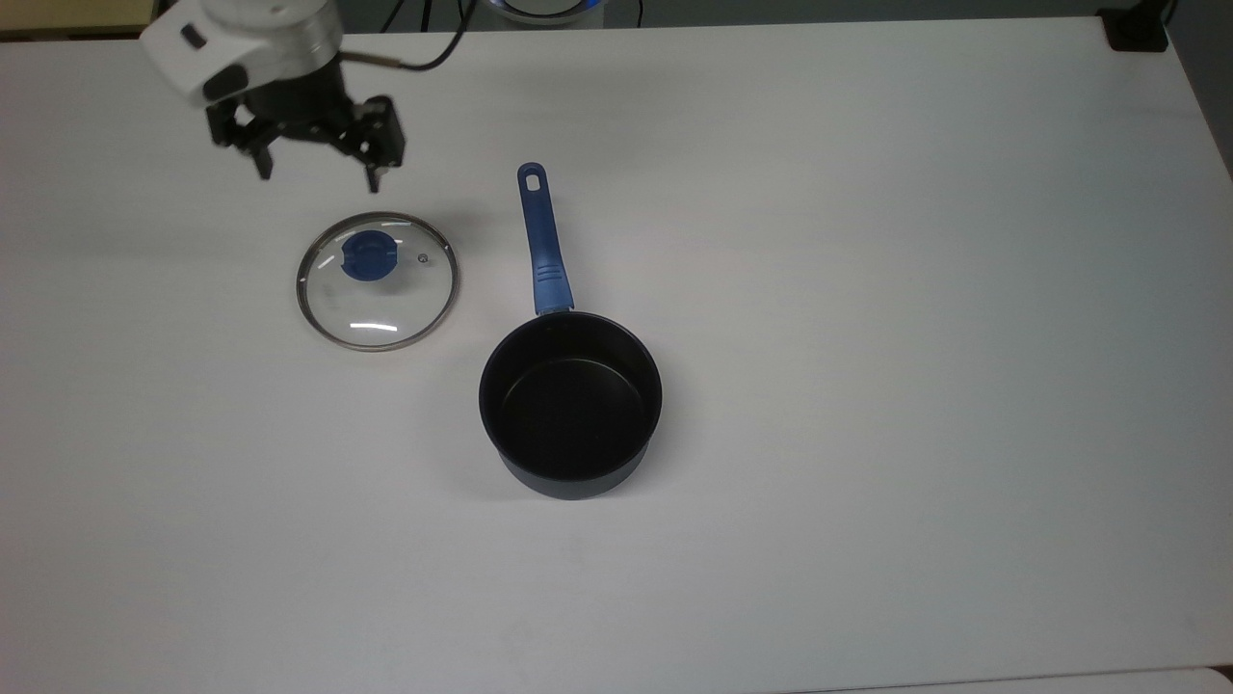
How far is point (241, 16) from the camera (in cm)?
53.8
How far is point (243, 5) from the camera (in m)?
0.532
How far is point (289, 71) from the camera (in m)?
0.584
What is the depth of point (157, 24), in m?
0.561
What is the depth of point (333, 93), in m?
0.638
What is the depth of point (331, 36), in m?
0.589
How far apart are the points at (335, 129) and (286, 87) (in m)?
0.079
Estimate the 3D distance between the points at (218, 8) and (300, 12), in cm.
4.9
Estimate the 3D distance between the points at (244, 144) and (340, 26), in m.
0.162
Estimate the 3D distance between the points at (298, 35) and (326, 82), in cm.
6.2
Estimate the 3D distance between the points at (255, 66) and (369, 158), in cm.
15.4
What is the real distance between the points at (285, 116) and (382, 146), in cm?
8.6
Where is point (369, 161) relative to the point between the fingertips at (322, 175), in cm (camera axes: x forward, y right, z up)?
-4.3, 5.4, 0.3
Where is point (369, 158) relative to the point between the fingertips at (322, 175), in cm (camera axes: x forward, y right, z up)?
-4.6, 5.5, 0.5
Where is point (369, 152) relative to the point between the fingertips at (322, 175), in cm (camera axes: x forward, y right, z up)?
-4.7, 5.5, 1.0
